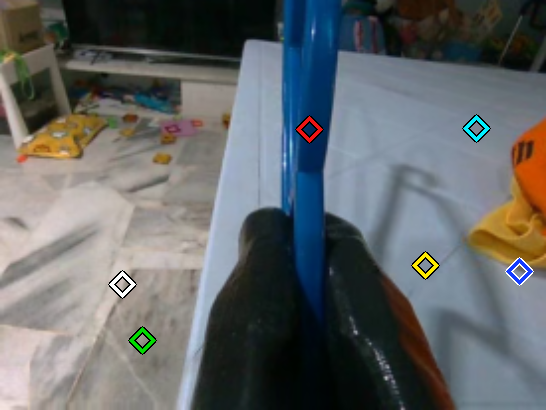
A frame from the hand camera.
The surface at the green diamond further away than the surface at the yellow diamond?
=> Yes
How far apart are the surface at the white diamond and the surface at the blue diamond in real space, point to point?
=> 1038 millimetres
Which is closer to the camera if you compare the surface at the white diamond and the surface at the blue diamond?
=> The surface at the blue diamond
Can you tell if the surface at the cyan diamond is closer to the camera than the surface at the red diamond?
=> No
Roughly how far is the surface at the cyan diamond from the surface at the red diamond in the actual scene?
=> 396 millimetres
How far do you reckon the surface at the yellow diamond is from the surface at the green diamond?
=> 879 millimetres
